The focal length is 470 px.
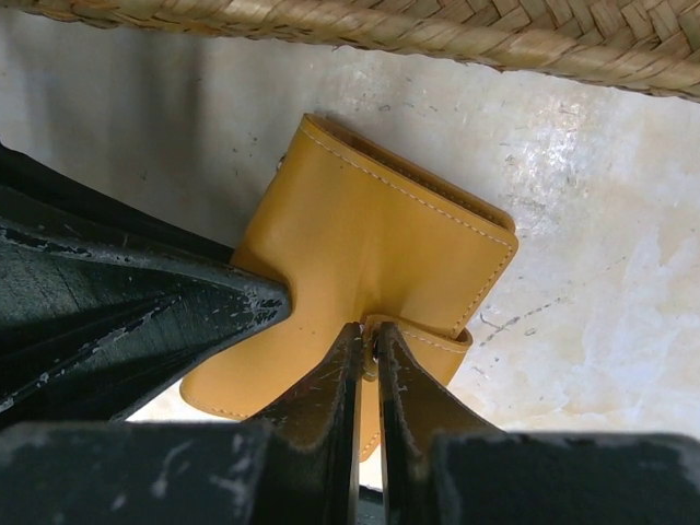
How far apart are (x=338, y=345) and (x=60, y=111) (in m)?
0.12

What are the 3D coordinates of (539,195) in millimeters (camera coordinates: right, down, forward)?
(60, -21, 145)

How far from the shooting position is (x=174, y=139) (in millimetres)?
153

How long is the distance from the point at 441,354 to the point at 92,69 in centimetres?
14.0

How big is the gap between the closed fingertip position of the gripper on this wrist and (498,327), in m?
0.05

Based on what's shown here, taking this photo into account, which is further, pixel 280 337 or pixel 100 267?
pixel 280 337

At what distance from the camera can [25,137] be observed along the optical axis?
0.16 meters

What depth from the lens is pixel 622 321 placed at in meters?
0.16

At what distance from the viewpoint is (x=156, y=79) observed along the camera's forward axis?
14.6 cm

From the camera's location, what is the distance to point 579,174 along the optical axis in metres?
0.14

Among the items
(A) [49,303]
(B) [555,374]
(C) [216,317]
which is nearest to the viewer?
(A) [49,303]

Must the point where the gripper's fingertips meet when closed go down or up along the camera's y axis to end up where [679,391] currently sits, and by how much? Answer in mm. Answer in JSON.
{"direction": "down", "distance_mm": 26}

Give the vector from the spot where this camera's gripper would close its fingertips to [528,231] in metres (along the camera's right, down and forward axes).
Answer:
(0.051, -0.032, 0.001)

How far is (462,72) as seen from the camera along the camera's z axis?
13.5cm

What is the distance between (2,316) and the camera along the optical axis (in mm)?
103

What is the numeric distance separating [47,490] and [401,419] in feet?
0.17

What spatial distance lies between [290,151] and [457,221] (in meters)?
0.05

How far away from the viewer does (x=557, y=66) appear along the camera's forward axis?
76mm

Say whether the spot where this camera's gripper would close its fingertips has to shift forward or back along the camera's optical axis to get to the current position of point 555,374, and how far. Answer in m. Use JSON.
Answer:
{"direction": "forward", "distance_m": 0.021}

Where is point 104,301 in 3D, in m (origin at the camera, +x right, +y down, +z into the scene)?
(-0.058, 0.009, 0.116)

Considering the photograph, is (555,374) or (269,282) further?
(555,374)

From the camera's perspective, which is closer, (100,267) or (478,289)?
(100,267)

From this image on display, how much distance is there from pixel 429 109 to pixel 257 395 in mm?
110

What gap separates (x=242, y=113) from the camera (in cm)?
14.7

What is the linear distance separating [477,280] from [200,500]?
125mm

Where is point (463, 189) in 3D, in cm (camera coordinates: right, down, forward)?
(3.6, -2.3, 14.7)

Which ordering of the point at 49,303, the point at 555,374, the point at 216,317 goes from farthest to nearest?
the point at 555,374 → the point at 216,317 → the point at 49,303
